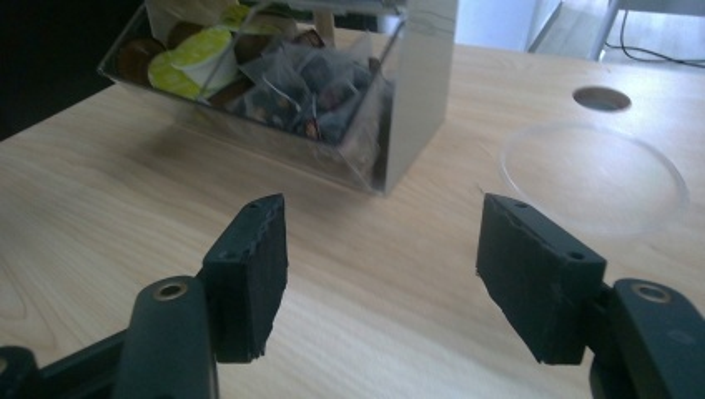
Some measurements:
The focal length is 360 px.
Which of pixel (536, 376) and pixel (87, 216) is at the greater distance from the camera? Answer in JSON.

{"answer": "pixel (87, 216)"}

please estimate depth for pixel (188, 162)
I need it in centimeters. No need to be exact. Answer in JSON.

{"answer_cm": 34}

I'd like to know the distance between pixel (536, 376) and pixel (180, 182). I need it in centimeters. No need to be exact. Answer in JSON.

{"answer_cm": 30}

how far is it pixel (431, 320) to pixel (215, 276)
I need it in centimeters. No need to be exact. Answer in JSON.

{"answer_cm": 17}

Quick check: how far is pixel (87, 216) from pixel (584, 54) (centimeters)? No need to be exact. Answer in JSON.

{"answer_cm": 205}

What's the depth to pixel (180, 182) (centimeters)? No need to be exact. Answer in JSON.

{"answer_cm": 32}

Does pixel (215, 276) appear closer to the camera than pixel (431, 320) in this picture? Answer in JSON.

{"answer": true}

